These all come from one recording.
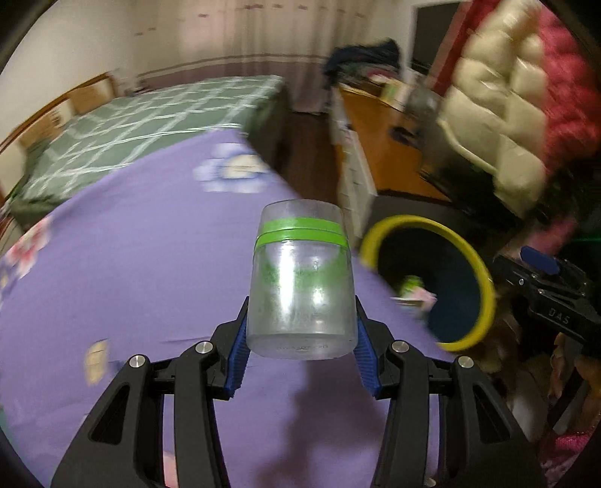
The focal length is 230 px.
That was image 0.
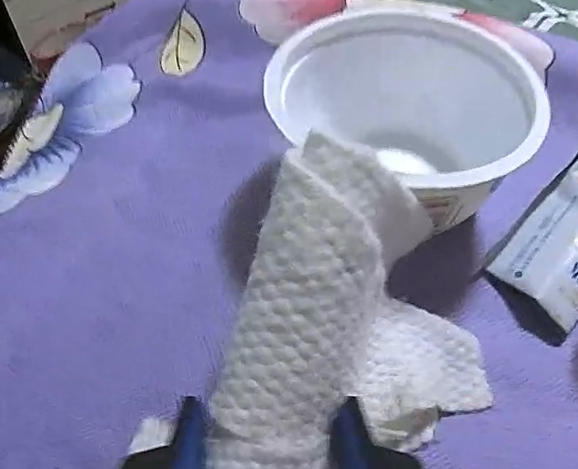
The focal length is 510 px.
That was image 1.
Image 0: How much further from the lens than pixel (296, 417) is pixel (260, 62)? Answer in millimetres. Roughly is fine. Roughly 1870 mm
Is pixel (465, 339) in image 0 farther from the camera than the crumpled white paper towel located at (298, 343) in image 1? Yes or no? Yes
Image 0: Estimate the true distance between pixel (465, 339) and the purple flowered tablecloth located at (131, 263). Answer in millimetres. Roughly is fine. Roughly 426 mm
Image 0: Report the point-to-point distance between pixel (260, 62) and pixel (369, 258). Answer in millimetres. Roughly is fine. Roughly 2790 mm
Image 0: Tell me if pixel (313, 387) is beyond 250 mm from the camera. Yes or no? No
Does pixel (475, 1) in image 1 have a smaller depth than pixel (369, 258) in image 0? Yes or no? No
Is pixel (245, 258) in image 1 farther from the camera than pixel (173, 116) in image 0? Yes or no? No
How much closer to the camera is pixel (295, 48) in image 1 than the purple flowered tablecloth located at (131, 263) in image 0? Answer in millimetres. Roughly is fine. 42 mm
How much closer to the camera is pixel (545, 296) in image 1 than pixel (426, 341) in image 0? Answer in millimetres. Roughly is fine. 31 mm
